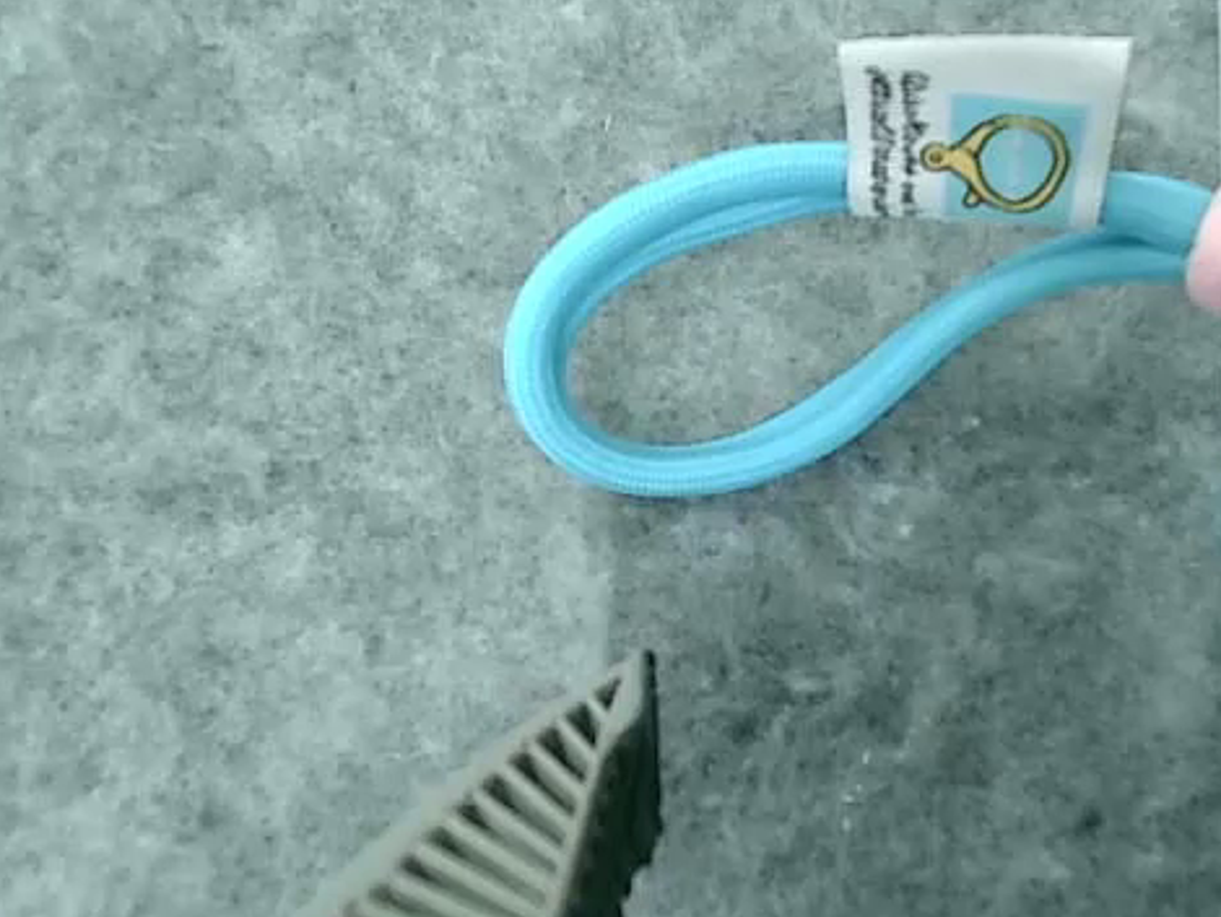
Query: Grasp planning: width of the paper tag? Reply in plain English.
Result: To fit around the paper tag, the fingers should spread 2.5 centimetres.
